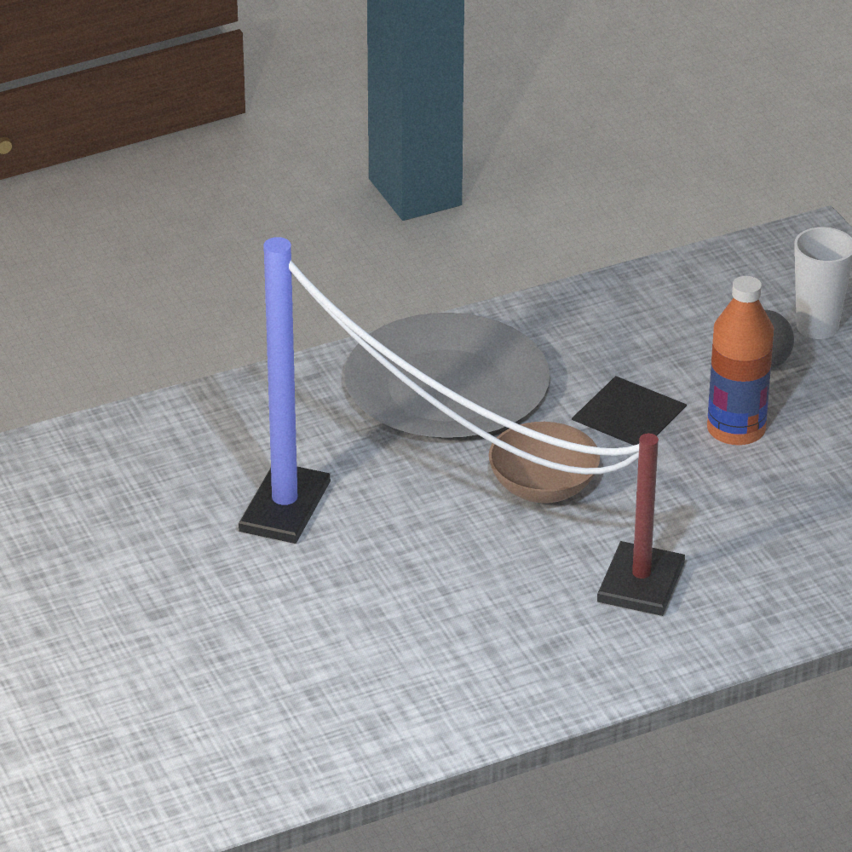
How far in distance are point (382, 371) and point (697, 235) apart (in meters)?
1.723

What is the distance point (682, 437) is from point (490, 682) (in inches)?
17.45

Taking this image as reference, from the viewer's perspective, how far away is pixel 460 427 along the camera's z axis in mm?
3700

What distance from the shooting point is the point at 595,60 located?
5.826 m

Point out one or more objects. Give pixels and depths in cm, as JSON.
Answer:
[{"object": "plate", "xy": [457, 363], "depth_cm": 380.1}, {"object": "tile", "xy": [628, 411], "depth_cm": 373.7}]

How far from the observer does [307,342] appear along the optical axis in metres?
5.199

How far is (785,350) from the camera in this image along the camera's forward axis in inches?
148.25

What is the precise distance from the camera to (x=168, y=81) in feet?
18.269

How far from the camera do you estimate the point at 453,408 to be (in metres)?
3.737

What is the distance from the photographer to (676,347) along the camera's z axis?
383.2 cm

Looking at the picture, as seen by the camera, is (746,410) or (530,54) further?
(530,54)

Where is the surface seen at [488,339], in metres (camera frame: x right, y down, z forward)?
(0.070, -0.096, 3.822)

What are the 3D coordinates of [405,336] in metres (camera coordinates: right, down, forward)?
(-0.022, -0.099, 3.824)

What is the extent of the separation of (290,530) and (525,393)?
13.45 inches

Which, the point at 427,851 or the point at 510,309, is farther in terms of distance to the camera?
the point at 427,851

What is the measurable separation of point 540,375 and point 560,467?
0.323 metres

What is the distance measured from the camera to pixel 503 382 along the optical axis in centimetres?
377.4

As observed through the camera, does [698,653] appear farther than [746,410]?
No
